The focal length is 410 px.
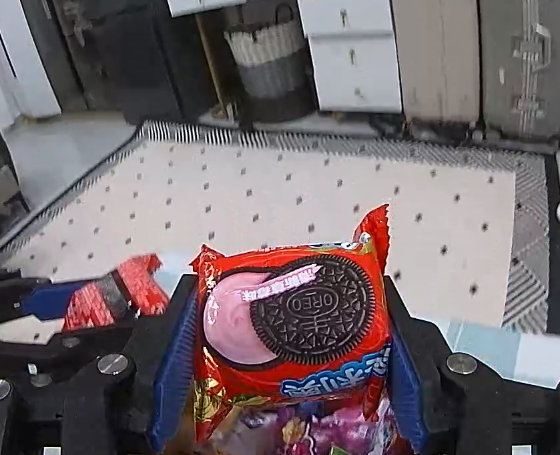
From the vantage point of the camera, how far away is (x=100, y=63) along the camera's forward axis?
2.340m

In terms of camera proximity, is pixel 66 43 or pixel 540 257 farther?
pixel 66 43

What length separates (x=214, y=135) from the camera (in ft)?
6.666

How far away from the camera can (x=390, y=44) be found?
1413mm

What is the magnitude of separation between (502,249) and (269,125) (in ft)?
4.117

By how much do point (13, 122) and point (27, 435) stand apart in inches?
159.84

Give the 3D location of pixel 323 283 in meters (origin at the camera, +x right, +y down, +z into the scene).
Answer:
(0.011, 0.015, 0.106)

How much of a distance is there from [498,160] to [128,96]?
2.054 metres

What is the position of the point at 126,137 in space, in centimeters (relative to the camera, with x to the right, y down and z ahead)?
(-92.6, -52.8, 230.3)

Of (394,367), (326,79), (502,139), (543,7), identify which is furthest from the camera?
(326,79)

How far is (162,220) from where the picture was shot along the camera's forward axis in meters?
1.582

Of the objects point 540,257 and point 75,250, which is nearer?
point 540,257

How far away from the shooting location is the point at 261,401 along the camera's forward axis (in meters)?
0.102

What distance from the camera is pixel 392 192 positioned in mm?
1393

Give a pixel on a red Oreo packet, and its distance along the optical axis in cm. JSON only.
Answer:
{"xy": [294, 312], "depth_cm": 10.3}

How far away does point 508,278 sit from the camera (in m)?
1.014

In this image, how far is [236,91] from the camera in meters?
1.987

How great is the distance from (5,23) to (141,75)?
172.3 centimetres
